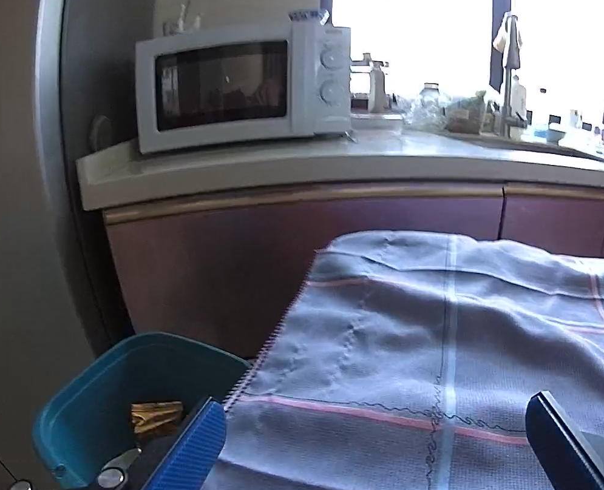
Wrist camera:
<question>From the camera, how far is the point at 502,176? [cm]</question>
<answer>Around 61.2 centimeters.</answer>
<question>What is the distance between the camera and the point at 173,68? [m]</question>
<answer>Around 0.681 meters.</answer>
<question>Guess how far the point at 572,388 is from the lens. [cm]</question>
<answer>Around 19.2 centimeters.</answer>
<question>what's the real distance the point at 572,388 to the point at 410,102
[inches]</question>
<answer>Around 42.7 inches.</answer>
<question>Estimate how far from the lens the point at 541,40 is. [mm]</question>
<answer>Around 1151 millimeters.</answer>
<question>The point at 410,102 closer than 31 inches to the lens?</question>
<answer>No.</answer>
